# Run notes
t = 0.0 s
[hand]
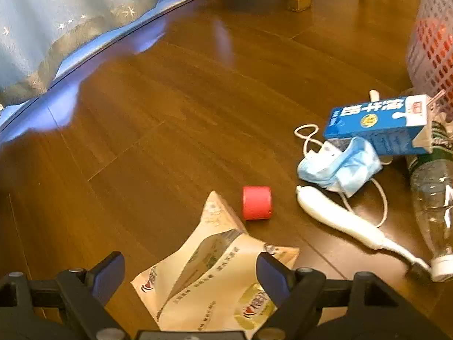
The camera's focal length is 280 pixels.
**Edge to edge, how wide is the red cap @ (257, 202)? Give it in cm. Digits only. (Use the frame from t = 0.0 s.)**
3.0

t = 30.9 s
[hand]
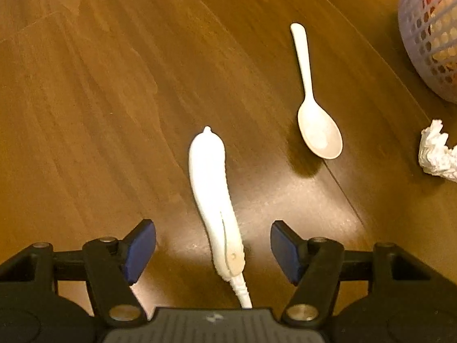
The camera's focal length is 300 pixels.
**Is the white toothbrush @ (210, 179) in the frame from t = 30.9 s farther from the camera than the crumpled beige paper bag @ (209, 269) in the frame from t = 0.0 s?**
Yes

